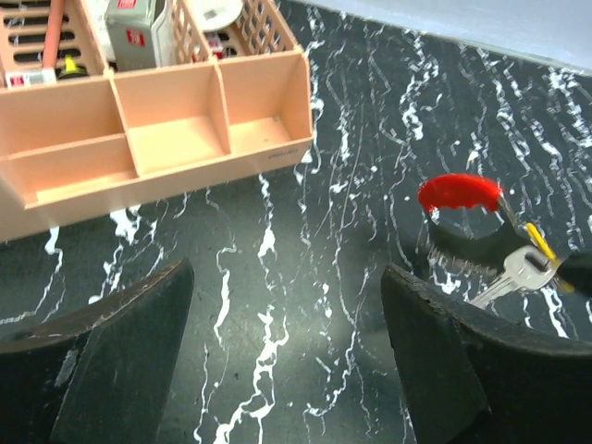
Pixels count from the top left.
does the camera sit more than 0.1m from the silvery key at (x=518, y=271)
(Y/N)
Y
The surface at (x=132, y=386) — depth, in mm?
That's 94mm.
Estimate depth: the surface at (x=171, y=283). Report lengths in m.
About 0.124m from the camera.
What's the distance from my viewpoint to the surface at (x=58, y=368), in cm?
I'd estimate 6.4cm.
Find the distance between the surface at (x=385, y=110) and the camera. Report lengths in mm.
Around 447mm.
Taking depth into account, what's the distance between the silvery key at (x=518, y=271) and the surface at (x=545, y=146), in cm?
It's about 36.1cm.
